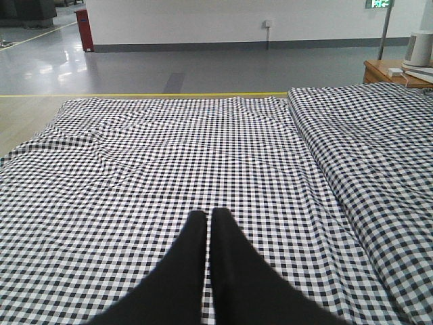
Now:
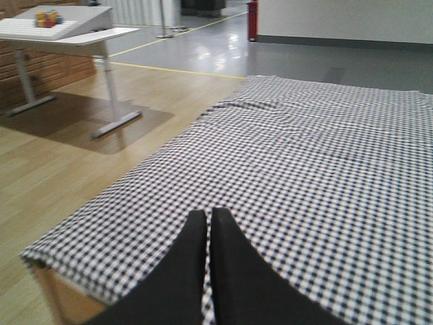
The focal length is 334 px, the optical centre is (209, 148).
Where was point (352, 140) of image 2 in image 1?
[176, 169]
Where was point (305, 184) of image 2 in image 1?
[116, 251]
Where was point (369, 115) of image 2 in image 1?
[195, 133]
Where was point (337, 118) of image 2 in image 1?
[163, 143]
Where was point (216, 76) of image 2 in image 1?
[48, 97]
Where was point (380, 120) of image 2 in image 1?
[205, 138]
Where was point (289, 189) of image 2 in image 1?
[97, 265]
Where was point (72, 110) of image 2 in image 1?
out of view
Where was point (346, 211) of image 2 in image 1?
hidden
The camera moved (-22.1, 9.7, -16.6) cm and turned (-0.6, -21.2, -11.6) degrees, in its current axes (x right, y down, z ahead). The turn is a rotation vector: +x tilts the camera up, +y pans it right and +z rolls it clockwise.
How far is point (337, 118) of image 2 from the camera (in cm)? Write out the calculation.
Match in image 1: (163, 143)
Lens distortion: small
Without the rotation = (163, 143) rotated by (0.6, 21.2, 11.6) degrees = (290, 143)
Parallax in x = 290 - 337 = -47 px
Pixels from centre = 290 - 209 = 81 px
Depth = (focal length * move right - pixels from centre * move ahead) / parallax = (334 * (-22.1) - 81 * (-16.6)) / (-47) = (-7381.4 - (-1344.6)) / (-47) = -6036.8 / (-47) = 128.4 cm
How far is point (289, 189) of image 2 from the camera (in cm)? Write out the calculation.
Match in image 1: (97, 265)
Lens distortion: small
Without the rotation = (97, 265) rotated by (0.6, 21.2, 11.6) degrees = (205, 243)
Parallax in x = 205 - 289 = -84 px
Pixels from centre = 205 - 209 = -4 px
Depth = (focal length * move right - pixels from centre * move ahead) / parallax = (334 * (-22.1) - (-4) * (-16.6)) / (-84) = (-7381.4 - 66.4) / (-84) = -7447.8 / (-84) = 88.7 cm
